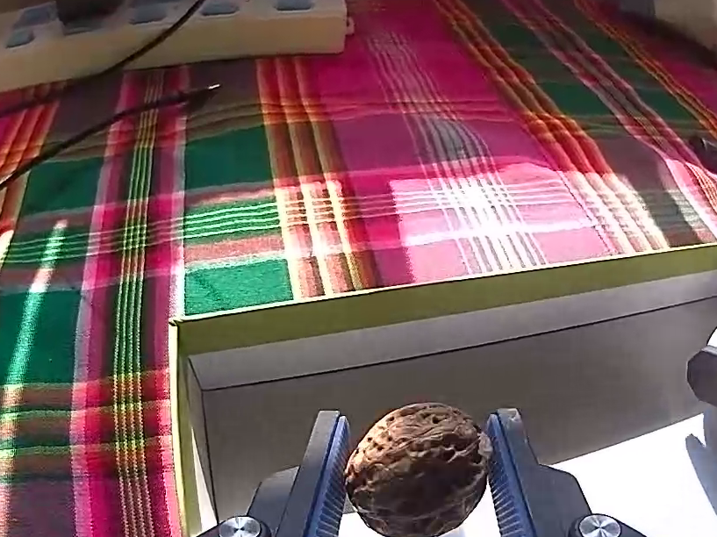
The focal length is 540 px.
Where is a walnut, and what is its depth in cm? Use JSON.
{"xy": [414, 478], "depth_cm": 9.9}
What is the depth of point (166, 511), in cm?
12.5
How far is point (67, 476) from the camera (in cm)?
12.4
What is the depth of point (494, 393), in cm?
16.1
